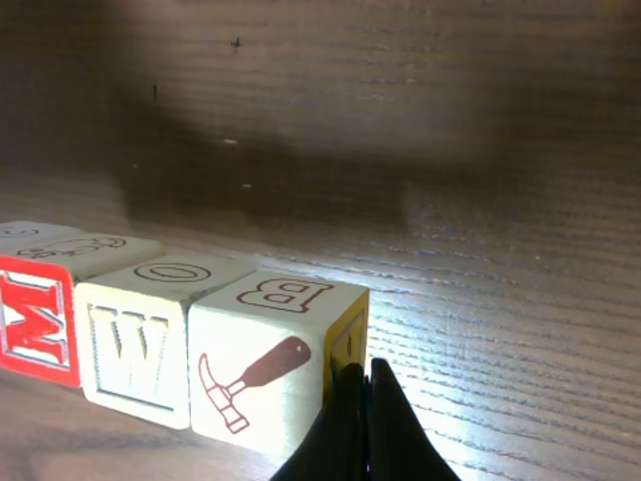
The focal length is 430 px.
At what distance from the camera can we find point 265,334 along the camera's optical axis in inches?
3.30

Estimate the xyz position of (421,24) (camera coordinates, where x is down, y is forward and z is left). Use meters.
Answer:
(-0.071, 0.140, -0.033)

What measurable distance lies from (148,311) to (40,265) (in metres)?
0.035

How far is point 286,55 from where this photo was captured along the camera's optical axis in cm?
15.5

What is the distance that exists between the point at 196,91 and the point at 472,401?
0.501 feet

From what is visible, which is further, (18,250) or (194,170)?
(194,170)

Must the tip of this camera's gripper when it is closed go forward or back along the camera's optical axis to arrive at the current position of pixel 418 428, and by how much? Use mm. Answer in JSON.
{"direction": "back", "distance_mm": 30}

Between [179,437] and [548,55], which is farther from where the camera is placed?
[179,437]

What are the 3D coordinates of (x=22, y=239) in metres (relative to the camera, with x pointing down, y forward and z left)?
(0.000, 0.130, 0.085)

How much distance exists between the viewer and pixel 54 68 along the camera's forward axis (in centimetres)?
18.6

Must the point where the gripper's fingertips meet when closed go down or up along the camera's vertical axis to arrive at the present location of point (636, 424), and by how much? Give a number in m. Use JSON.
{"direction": "down", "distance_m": 0.026}

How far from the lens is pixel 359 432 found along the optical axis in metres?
0.071

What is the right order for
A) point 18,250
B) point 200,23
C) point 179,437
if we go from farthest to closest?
point 179,437 → point 200,23 → point 18,250

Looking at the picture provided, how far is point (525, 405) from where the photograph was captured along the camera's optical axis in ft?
0.475

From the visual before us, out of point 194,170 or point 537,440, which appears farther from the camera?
point 194,170

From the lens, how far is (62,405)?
211 millimetres

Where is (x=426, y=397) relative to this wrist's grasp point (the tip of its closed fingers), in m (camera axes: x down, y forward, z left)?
(0.023, 0.061, -0.032)

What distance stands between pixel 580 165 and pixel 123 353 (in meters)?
0.138

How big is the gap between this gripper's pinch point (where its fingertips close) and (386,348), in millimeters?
65

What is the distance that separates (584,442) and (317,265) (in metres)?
0.111

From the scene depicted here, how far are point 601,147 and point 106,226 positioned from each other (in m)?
0.188

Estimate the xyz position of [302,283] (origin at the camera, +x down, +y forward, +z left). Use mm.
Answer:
(11, 109, 4)

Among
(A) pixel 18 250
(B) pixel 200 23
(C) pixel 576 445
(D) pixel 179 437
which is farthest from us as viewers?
(D) pixel 179 437

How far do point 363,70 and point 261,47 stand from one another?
3.9cm

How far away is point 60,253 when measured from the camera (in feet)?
0.384

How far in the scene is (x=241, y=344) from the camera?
3.36 inches

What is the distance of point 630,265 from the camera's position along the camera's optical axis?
12.9cm
